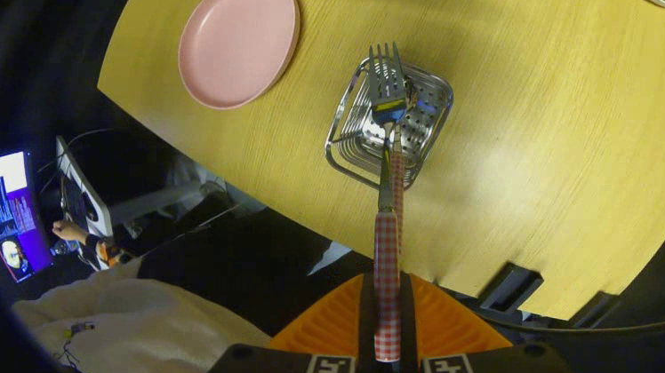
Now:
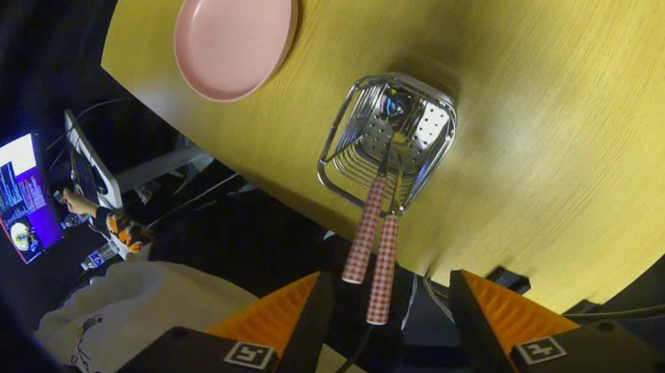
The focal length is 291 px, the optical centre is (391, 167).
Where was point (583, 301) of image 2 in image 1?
[599, 293]
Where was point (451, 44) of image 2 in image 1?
[438, 46]
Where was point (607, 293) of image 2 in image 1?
[621, 282]
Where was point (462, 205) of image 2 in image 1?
[463, 197]
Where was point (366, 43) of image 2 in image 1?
[363, 49]
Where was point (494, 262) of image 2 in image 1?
[503, 257]
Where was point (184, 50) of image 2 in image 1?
[188, 62]
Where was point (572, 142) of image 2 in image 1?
[558, 124]
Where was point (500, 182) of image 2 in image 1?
[498, 169]
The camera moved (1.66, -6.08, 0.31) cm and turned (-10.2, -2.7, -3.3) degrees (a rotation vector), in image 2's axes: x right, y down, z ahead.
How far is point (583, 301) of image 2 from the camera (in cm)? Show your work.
Same point in image 1: (599, 293)
Lens distortion: too large to triangulate
Estimated depth ≈ 33.1 cm
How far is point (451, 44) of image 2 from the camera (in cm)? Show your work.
Same point in image 1: (438, 46)
Lens distortion: too large to triangulate
Estimated depth ≈ 24.5 cm
